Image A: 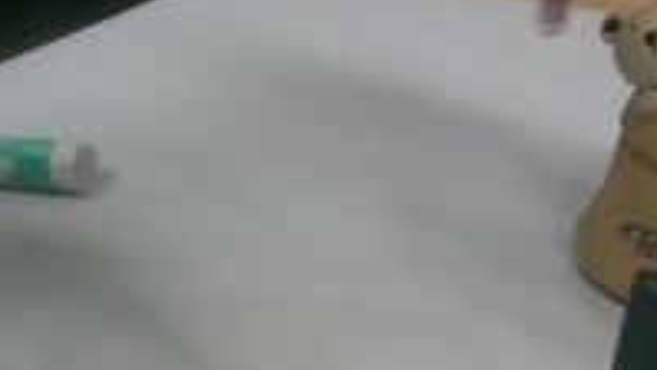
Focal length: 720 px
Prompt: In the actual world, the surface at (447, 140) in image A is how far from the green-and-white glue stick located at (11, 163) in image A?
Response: About 21.7 centimetres, straight-line.

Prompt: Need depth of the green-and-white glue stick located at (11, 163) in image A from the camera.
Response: The depth is 34.6 centimetres.

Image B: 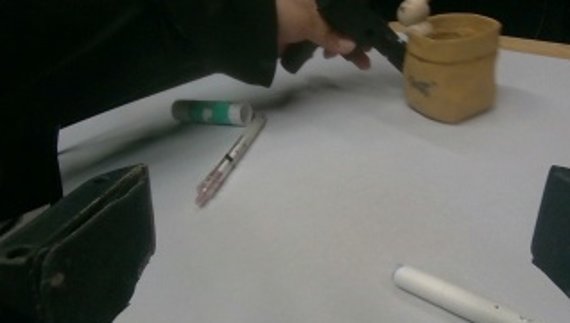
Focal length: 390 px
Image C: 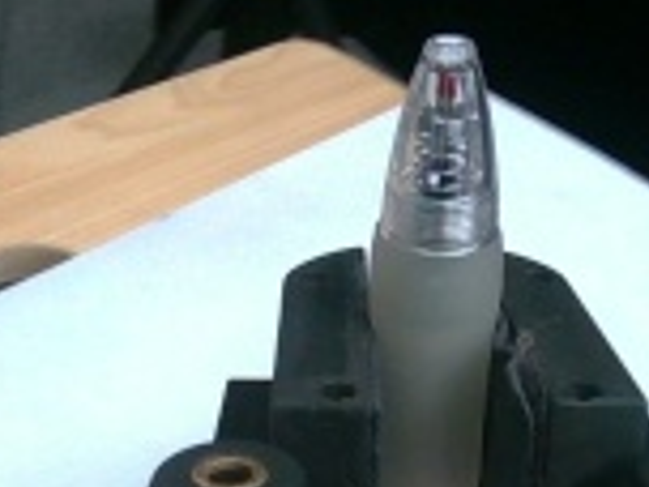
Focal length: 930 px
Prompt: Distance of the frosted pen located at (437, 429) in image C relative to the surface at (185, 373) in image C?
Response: Around 20.3 centimetres.

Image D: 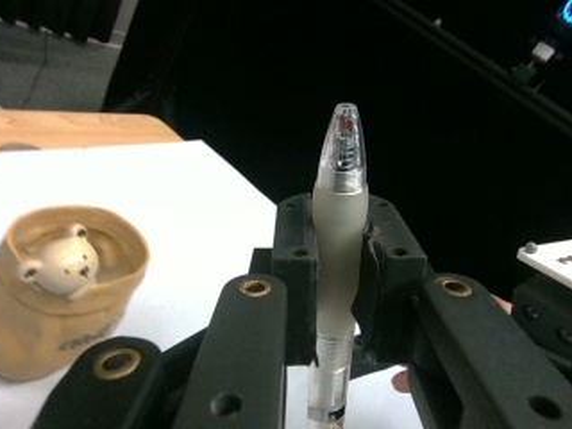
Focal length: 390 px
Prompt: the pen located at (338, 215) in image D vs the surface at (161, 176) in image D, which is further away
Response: The surface at (161, 176) in image D.

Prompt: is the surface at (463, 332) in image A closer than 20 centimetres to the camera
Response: No

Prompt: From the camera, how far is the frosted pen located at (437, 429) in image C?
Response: About 9.3 centimetres.

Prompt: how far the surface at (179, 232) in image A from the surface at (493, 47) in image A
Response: roughly 22.7 centimetres

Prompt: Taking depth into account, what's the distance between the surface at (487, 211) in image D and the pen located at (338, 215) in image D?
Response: Looks like 104.5 centimetres.

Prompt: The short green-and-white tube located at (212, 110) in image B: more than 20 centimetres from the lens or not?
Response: Yes

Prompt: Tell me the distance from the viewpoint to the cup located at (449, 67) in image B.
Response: The cup located at (449, 67) in image B sits about 31.7 centimetres away.

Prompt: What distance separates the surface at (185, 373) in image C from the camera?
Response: That's 28.7 centimetres.

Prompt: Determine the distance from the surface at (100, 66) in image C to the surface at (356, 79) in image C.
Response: Roughly 125.1 centimetres.

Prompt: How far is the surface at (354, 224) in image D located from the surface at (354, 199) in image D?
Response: Just about 0.6 centimetres.

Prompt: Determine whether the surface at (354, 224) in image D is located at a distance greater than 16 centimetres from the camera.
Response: No

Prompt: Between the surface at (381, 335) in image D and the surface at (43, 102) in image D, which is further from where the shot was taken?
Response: That would be the surface at (43, 102) in image D.

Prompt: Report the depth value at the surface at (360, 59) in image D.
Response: Around 108.9 centimetres.

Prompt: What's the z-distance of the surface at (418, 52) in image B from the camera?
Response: The depth is 33.0 centimetres.

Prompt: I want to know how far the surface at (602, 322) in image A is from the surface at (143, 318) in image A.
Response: 16.6 centimetres or so.

